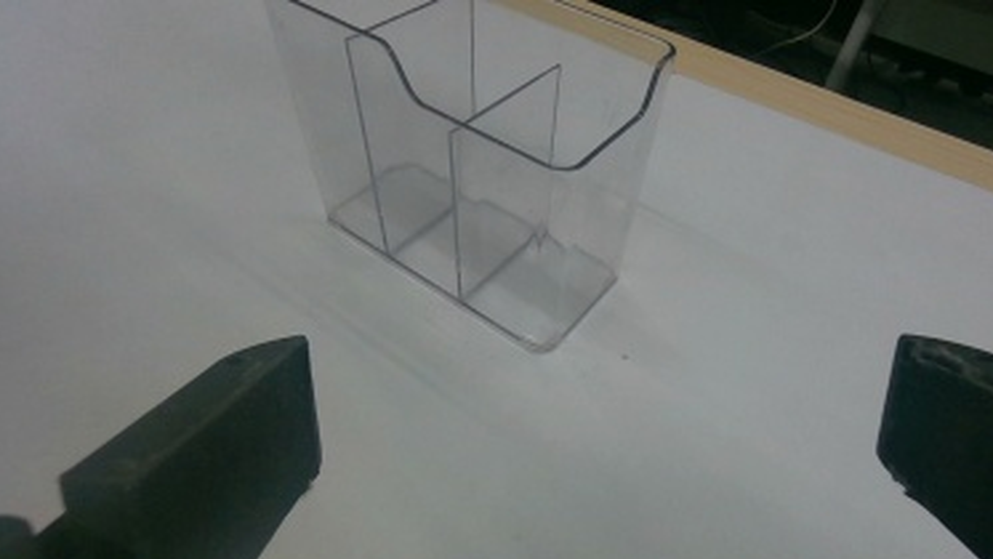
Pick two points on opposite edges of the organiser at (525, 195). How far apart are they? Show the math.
Physical span ≈ 12.9 cm
Opposite edges: (299, 111), (634, 197)
Span in the image = √((634 - 299)² + (197 - 111)²) = 346 px
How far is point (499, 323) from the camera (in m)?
0.227
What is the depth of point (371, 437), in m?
0.197
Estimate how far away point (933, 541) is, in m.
0.187
